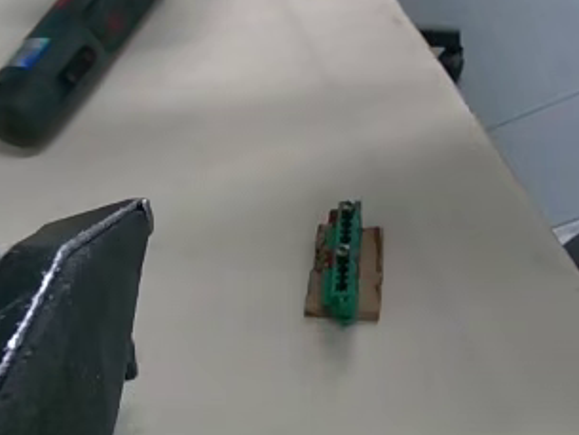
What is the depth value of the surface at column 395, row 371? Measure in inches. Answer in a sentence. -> The camera is separated from the surface at column 395, row 371 by 10.1 inches.
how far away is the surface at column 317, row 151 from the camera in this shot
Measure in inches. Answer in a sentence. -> The surface at column 317, row 151 has a depth from the camera of 12.7 inches.
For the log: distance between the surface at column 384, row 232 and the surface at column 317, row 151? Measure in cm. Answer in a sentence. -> A string stretched from the surface at column 384, row 232 to the surface at column 317, row 151 would measure 5.3 centimetres.
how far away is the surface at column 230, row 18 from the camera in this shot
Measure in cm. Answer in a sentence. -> The range from the camera to the surface at column 230, row 18 is 38.5 centimetres.
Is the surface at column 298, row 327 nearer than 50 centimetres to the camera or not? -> Yes.
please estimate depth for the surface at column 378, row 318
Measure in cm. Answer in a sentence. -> Along the camera's viewing axis, the surface at column 378, row 318 is 26.8 centimetres out.
